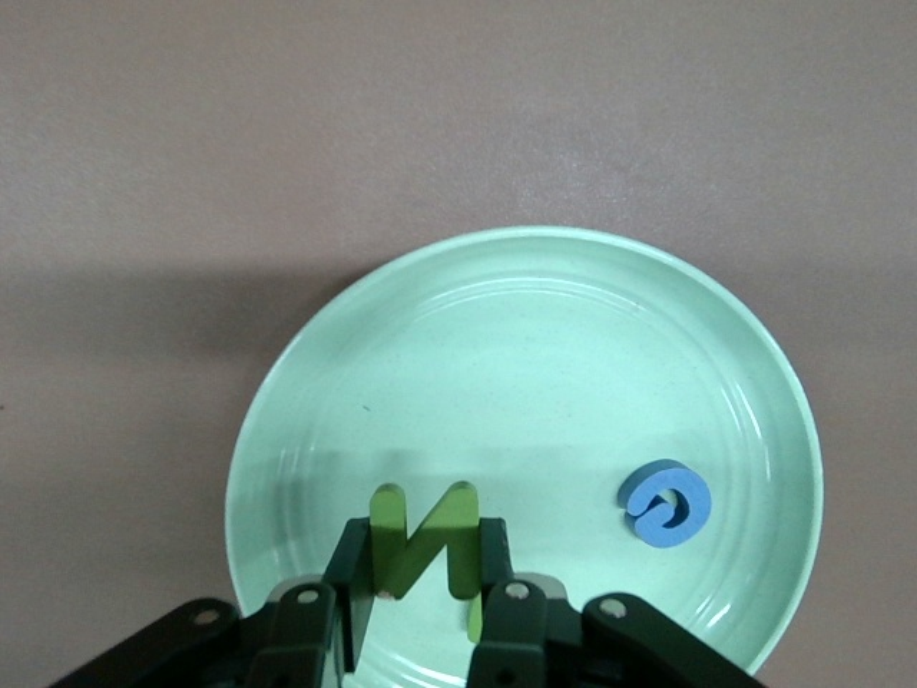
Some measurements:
What's the actual width across the blue letter at pixel [666, 505]? Answer in centimeters.

2.9

Guess how far the mint plate at pixel [523, 346] is from the lens. Answer in centimeters.

19.1

